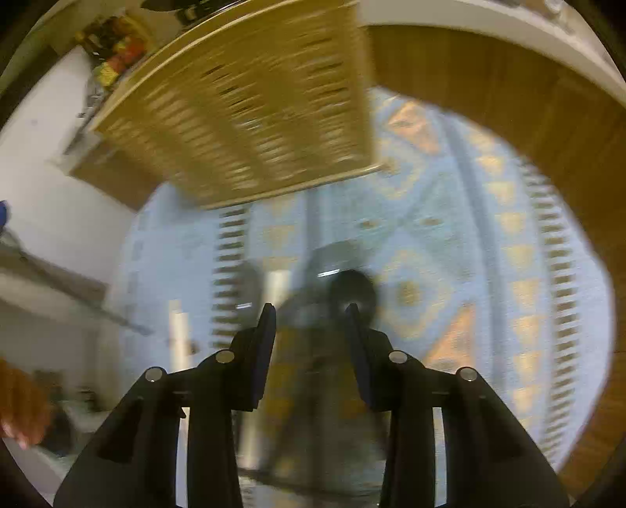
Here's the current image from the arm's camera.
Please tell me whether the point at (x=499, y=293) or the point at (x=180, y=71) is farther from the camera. the point at (x=499, y=293)
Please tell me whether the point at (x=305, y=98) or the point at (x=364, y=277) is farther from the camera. the point at (x=364, y=277)
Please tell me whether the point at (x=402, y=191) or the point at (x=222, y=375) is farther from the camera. the point at (x=402, y=191)
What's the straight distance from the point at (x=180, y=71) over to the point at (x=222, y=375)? approximately 5.3 in
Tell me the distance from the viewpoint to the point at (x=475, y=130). approximately 6.6 in
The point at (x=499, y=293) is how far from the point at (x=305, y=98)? approximately 7.0 in
